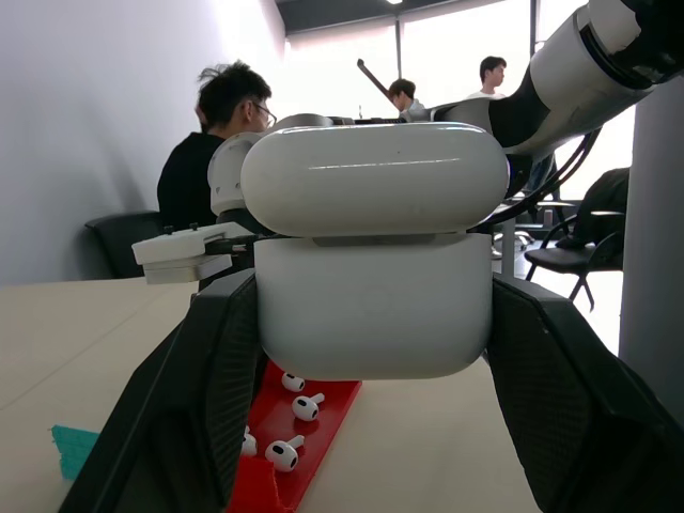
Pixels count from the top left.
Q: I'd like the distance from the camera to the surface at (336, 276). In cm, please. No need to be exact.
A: 8
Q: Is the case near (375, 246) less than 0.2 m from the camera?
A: Yes.
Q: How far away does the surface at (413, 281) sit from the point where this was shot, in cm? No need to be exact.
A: 8
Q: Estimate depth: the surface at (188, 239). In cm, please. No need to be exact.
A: 22
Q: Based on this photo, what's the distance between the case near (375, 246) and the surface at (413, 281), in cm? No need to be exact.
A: 1
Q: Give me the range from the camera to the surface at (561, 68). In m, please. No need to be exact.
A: 0.27
